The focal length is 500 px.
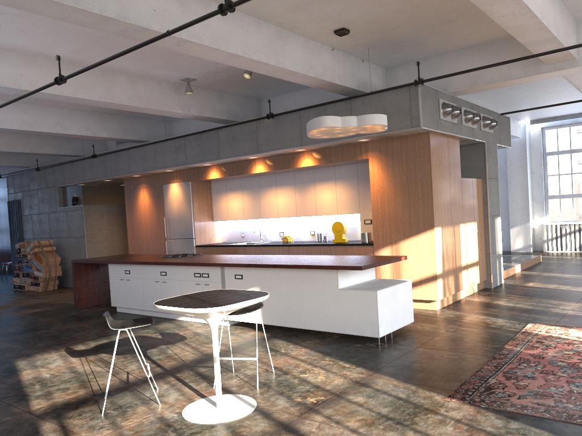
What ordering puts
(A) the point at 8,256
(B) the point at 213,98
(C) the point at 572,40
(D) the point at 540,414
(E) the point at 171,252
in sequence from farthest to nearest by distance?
(A) the point at 8,256, (E) the point at 171,252, (B) the point at 213,98, (C) the point at 572,40, (D) the point at 540,414

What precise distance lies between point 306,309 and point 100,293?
5.66 m

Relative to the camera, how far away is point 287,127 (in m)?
8.56

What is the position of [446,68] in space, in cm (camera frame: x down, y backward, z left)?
(-251, -789, -210)

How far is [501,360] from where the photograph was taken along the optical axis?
5.07 metres

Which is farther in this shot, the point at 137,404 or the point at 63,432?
the point at 137,404

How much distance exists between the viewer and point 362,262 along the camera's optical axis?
6179 mm

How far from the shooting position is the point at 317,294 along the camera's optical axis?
20.9ft

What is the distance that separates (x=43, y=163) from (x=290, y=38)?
11.7 meters

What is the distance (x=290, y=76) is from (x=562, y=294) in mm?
5669

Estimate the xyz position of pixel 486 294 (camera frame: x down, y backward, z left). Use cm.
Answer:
(114, -873, -302)

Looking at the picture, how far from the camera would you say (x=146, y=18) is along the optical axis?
15.7 ft

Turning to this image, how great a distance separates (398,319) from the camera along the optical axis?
6.23 metres

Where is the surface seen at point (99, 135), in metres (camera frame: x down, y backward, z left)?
(-1.97, -10.56, 4.48)

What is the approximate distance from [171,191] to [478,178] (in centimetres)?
653

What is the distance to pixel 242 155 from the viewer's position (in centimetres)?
926

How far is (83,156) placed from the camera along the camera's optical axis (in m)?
12.6

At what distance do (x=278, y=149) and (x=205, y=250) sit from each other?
10.6 ft

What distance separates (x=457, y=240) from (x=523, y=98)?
5.35 meters

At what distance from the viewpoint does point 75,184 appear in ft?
43.1

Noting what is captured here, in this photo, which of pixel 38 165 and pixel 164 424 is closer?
pixel 164 424

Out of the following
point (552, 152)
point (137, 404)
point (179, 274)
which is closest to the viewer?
point (137, 404)
